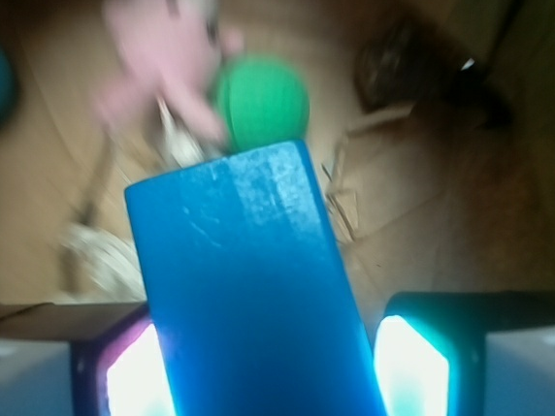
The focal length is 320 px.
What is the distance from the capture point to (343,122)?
14.7 centimetres

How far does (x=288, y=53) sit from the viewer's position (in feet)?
0.481

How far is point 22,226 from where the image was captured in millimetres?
134

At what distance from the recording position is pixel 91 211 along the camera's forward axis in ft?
0.454

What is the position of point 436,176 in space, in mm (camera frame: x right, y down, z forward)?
(71, -14, 143)

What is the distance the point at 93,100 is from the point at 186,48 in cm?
6.8

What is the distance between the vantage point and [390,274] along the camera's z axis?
14.4 centimetres

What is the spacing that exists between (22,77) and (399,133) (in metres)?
0.181

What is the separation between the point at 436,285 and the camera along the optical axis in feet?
0.471

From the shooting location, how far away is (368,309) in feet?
0.465

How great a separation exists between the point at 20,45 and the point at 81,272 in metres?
0.118

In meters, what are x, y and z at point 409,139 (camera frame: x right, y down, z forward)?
(0.059, -0.031, 0.144)

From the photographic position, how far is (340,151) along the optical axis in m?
0.147

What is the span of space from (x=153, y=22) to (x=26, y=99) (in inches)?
3.41

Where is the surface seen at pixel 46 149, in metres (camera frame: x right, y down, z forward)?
(-0.107, -0.027, 0.139)

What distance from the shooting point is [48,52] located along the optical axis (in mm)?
144

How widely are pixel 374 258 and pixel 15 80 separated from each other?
0.189 metres
